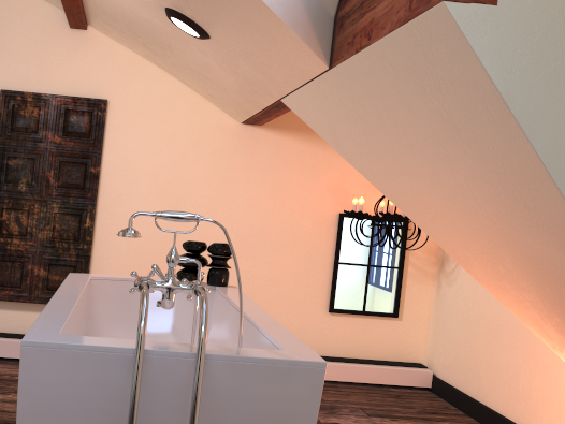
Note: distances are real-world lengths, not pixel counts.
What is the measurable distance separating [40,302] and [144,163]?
106cm

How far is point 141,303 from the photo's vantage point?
2451 millimetres

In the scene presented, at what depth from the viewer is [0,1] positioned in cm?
571

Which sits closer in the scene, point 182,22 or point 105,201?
point 182,22

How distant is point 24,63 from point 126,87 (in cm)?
64

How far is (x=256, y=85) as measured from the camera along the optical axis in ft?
14.8

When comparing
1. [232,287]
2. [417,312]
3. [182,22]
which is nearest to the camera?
[182,22]

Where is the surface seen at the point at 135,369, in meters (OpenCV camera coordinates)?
(-0.38, 0.40, 2.41)

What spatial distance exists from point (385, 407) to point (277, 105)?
1813 millimetres

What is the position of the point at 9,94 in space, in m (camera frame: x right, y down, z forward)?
(-1.65, -0.71, 5.66)

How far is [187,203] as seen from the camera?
5896 mm

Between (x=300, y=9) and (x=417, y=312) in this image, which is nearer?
(x=300, y=9)

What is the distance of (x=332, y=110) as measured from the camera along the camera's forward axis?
369 centimetres

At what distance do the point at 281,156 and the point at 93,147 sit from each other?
1.17 metres

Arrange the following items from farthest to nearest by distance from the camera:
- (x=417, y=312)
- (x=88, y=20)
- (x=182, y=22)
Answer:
(x=417, y=312), (x=88, y=20), (x=182, y=22)

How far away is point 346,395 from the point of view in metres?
5.54

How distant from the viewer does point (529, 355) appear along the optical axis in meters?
4.70

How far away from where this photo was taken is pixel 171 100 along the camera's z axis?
231 inches

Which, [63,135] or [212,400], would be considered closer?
[212,400]

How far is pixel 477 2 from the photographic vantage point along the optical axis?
2215 millimetres

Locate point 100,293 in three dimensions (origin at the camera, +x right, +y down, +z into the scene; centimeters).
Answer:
(-85, 38, 440)

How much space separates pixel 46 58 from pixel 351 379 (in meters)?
2.71

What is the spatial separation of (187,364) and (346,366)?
348cm
